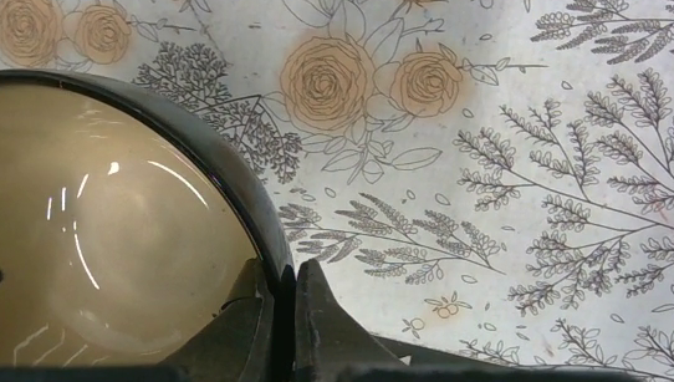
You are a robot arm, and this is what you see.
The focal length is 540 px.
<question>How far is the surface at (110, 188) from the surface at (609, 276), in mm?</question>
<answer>197</answer>
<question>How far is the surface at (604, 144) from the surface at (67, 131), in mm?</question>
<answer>194</answer>
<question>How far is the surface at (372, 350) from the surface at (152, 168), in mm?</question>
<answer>111</answer>
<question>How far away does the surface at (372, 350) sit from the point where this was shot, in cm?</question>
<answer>8.5</answer>
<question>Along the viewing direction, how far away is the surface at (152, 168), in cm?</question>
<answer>16.8</answer>
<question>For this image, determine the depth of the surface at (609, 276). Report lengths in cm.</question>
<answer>22.8</answer>
